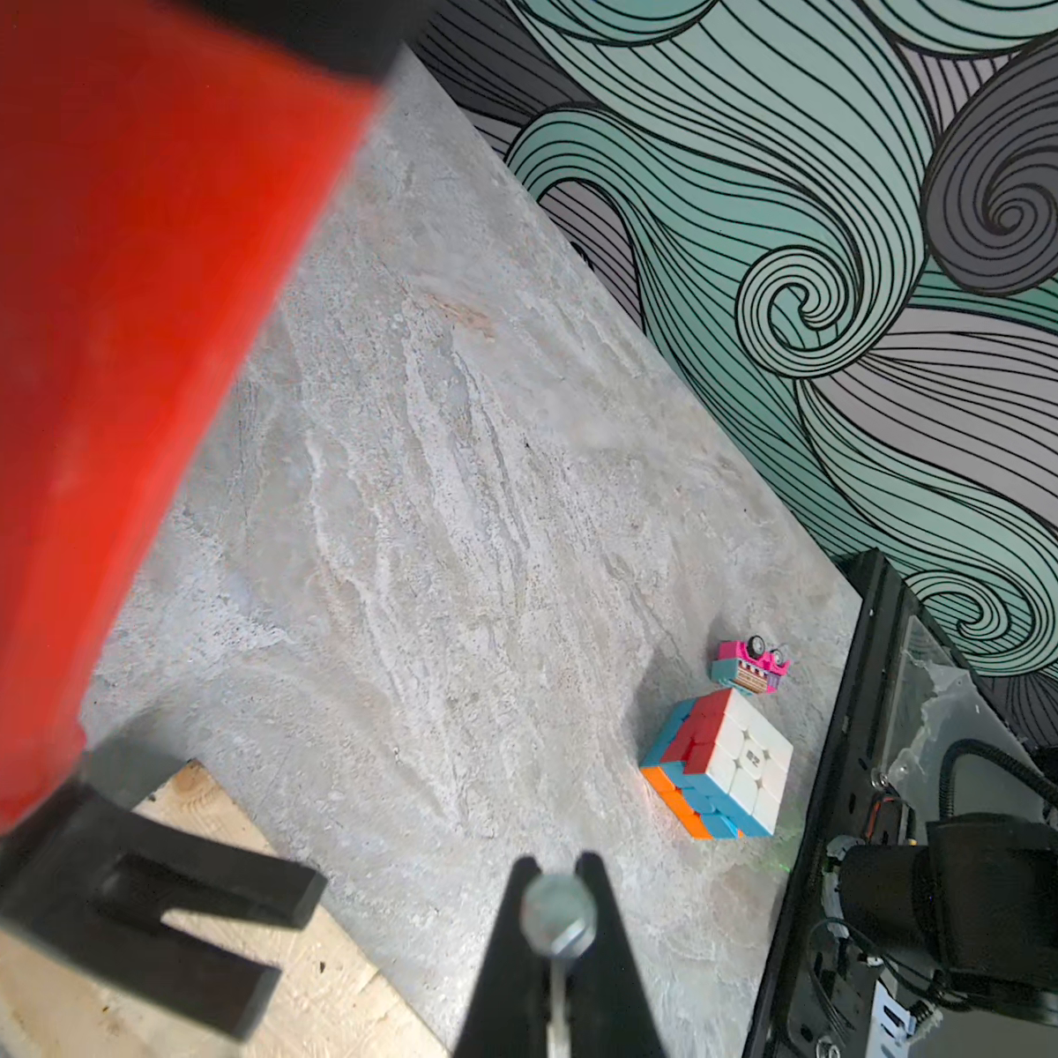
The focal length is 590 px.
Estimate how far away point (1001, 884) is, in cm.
30.9
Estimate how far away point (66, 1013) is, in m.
0.17
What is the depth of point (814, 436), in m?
0.56
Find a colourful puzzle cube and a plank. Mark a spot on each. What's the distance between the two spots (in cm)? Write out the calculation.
Colourful puzzle cube: at (718, 758), depth ≈ 32.0 cm
Plank: at (48, 1011), depth ≈ 17.3 cm
Offset across the image ≈ 23.7 cm
Depth offset = 32.0 - 17.3 = 14.7 cm
Total distance = √(offset across the image² + depth offset²) = √(23.7² + 14.7²) = 27.9 cm
